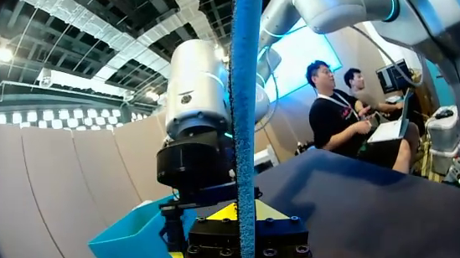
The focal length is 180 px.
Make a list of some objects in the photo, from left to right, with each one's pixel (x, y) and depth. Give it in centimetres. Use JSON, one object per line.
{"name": "computer monitor", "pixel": [390, 79], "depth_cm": 169.2}
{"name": "laptop", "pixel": [395, 130], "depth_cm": 88.2}

